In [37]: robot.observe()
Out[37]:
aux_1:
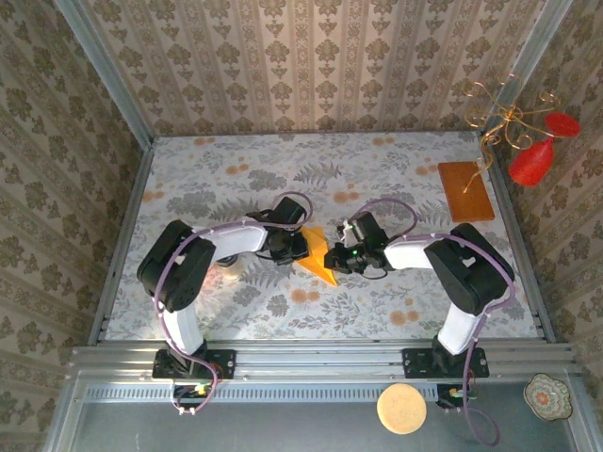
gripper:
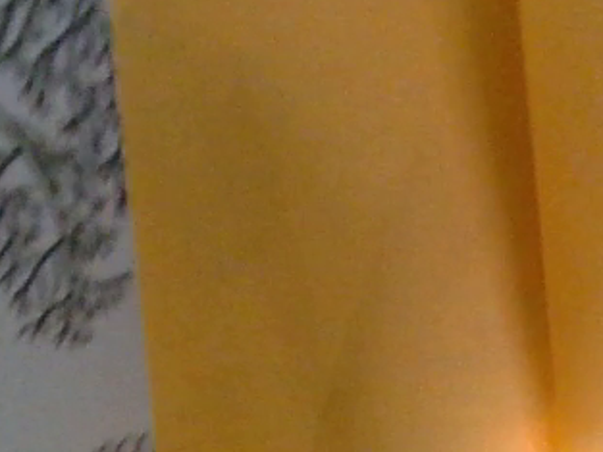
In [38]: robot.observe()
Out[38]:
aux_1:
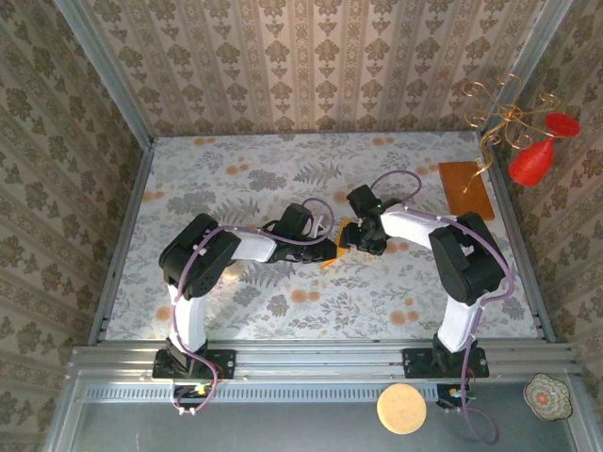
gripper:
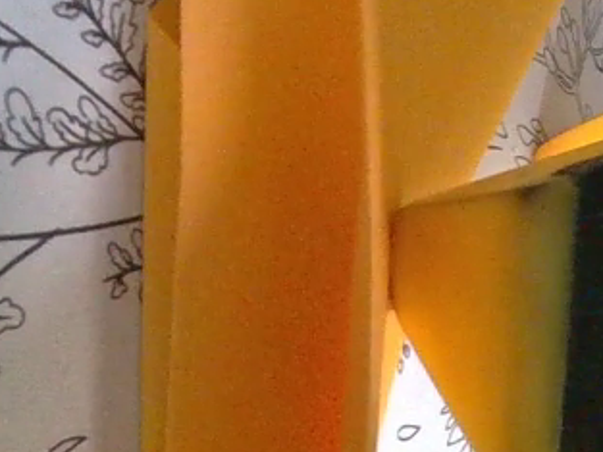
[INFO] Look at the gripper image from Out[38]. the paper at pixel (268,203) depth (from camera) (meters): 0.088
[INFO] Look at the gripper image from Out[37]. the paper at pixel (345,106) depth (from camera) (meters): 0.076
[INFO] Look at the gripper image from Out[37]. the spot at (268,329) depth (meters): 0.080
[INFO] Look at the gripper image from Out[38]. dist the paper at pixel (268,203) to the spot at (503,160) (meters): 0.062
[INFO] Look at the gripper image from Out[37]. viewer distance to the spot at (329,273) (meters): 0.080
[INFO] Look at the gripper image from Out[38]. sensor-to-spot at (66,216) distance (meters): 0.074
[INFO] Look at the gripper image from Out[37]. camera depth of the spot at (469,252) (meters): 0.084
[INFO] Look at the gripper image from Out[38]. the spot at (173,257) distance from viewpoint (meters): 0.083
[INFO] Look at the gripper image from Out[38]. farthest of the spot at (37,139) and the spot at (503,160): spot at (503,160)
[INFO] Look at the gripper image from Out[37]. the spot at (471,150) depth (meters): 0.081
